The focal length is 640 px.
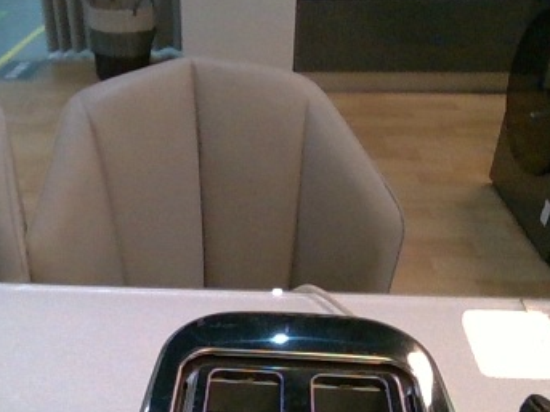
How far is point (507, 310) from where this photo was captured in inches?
27.81

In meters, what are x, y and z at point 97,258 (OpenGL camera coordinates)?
(-0.234, -0.069, -0.820)

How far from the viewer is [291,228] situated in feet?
2.988

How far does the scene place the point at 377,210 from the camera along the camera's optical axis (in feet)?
2.803

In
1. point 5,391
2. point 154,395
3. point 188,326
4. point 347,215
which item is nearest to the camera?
point 154,395

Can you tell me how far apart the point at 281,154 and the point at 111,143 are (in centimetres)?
23.0

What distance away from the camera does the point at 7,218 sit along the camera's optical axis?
0.752 metres

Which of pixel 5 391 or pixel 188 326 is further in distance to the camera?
pixel 5 391

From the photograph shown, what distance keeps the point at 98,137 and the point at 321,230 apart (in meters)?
0.324

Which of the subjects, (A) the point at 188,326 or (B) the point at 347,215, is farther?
(B) the point at 347,215

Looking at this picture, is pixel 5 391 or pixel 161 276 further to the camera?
pixel 161 276

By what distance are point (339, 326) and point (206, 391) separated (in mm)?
85

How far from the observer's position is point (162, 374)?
32.2 cm

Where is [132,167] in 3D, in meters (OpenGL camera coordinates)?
(-0.191, 0.051, -0.849)

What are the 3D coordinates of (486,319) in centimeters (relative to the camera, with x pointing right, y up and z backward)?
(22.0, -12.1, -69.0)

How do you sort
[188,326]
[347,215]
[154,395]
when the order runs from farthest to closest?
[347,215]
[188,326]
[154,395]

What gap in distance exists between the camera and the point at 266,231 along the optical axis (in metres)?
0.912

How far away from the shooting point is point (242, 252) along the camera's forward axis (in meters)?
0.920

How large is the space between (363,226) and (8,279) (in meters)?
0.457

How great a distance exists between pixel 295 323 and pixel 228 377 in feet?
0.174

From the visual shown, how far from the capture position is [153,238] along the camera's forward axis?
0.877m

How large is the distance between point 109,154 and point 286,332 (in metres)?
0.551

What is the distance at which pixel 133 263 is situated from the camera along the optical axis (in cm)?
87.0
